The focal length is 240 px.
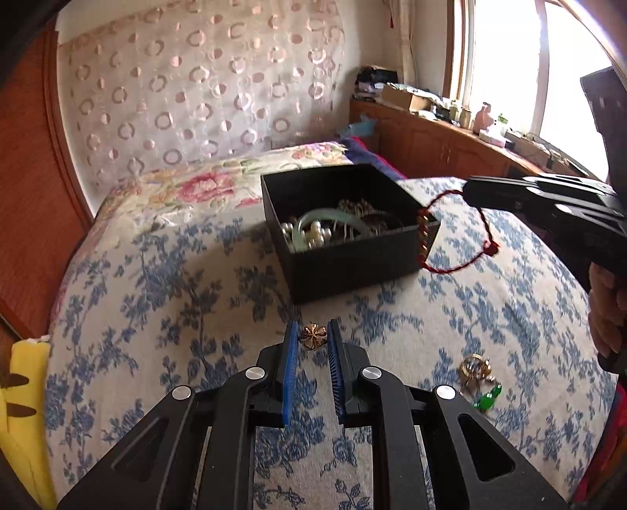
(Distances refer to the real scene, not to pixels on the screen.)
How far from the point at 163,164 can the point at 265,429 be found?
2073 mm

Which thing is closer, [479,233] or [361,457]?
[361,457]

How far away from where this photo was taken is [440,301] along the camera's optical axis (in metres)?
0.190

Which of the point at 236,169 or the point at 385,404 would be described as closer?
the point at 385,404

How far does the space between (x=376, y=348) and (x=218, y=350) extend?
0.114m

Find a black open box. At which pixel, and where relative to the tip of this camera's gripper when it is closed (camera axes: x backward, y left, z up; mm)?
(353,259), offset (-38, -28, 40)

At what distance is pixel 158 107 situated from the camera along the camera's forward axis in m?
1.225

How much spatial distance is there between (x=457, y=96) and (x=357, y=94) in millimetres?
900

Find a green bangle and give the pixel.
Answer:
[334,216]

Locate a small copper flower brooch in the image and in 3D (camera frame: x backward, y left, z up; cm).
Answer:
(312, 336), at (-12.2, 0.0, -3.6)

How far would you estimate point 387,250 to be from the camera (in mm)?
174

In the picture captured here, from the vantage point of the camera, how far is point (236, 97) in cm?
146.1

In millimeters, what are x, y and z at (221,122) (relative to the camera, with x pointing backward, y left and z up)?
(-1558, 722, 1136)

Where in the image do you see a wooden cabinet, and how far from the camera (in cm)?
[443, 145], 118.9 cm

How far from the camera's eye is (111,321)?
0.541 ft

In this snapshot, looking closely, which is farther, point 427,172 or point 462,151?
point 427,172

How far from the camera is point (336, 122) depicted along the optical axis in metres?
1.896

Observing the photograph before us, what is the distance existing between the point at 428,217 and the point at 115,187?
4.673ft

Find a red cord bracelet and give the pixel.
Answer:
(455,235)

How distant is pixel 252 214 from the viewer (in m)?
0.278

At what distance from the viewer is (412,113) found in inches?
51.44

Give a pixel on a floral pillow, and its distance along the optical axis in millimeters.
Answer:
(220, 184), 962 millimeters

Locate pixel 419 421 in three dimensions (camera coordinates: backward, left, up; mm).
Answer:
(-61, -35, -50)
